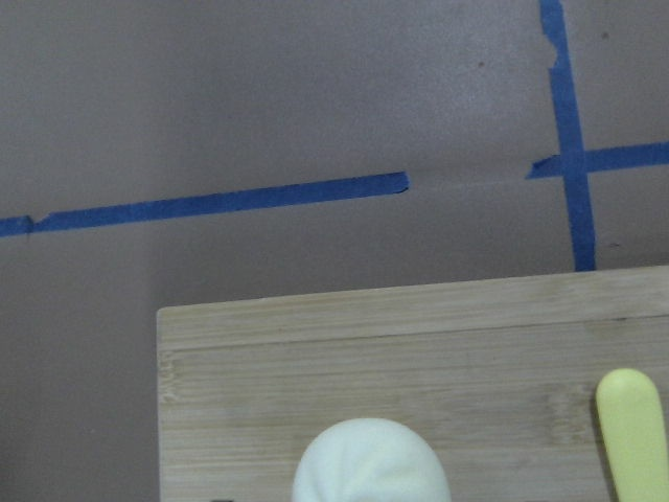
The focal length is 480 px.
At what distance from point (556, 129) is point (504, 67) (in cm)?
3.7

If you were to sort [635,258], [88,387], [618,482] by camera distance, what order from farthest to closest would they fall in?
[88,387]
[635,258]
[618,482]

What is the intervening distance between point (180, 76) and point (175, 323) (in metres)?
0.125

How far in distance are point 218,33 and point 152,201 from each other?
9.2 cm

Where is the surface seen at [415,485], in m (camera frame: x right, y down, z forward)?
(0.029, 0.085, 0.174)

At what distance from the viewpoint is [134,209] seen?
0.794ft

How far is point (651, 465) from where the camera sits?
0.566 feet

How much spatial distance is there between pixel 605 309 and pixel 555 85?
0.101 m

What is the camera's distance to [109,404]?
0.232 meters

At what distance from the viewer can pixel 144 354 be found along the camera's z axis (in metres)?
0.232

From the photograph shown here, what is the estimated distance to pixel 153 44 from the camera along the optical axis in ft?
0.823

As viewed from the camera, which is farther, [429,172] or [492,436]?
[429,172]

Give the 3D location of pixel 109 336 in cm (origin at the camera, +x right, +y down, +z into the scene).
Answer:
(-11.1, 4.2, 23.6)

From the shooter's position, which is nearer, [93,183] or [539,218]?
[539,218]

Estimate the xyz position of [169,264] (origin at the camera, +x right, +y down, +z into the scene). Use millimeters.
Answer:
(-81, 7, 235)

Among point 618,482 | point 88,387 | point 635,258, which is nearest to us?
point 618,482

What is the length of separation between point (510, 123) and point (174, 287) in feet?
0.572

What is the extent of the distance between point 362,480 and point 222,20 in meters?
0.223

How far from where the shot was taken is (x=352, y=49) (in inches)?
9.18

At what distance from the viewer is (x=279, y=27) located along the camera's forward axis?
24.1 centimetres

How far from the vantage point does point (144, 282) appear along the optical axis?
236 millimetres

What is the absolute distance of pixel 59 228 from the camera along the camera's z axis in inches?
9.75

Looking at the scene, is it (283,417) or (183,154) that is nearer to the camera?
(283,417)
